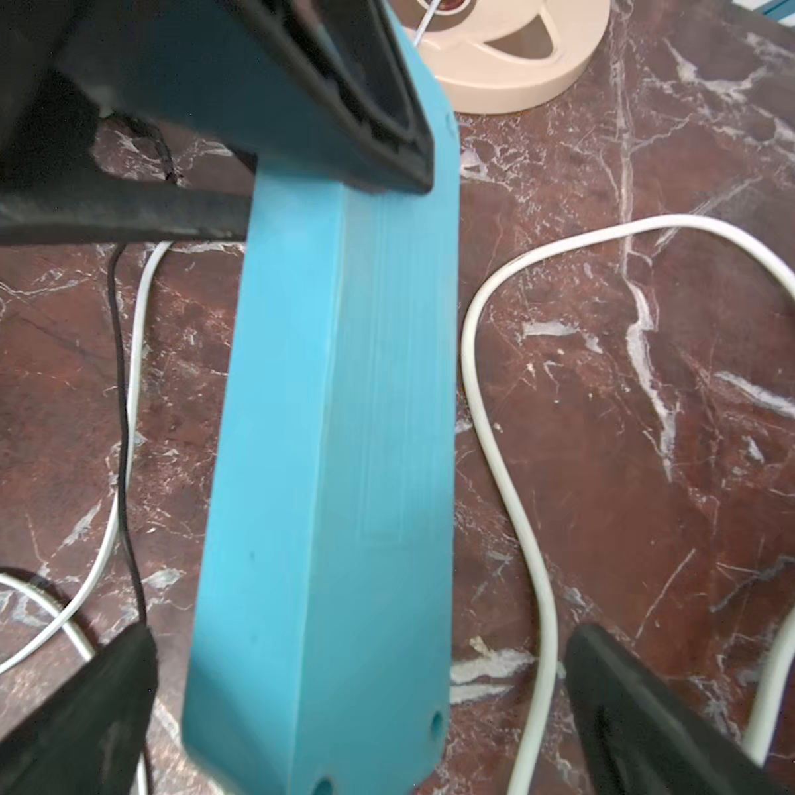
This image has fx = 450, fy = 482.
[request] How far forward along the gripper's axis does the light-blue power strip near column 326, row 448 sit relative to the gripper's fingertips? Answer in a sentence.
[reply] In the gripper's forward direction, the gap from the tips to the light-blue power strip near column 326, row 448 measures 0.8 cm.
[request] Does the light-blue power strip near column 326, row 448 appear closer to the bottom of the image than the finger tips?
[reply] No.
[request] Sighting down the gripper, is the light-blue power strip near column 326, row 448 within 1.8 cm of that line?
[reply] no
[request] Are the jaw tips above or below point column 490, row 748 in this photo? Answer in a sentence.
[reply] In the photo, the jaw tips are above point column 490, row 748.
